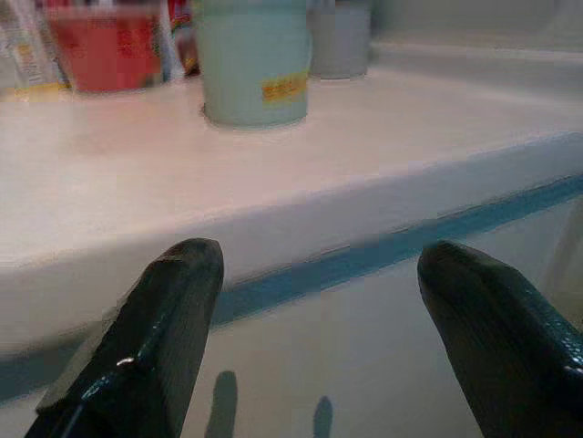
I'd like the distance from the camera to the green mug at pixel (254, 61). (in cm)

Roughly 24.2 cm.

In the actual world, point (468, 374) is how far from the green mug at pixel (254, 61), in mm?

approx 222 mm

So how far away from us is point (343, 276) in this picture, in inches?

About 8.8 in.

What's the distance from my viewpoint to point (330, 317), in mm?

I'd say 233 mm.

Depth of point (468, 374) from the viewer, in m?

Somewhere near 0.081 m.

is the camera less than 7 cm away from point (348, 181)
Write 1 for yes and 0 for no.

0

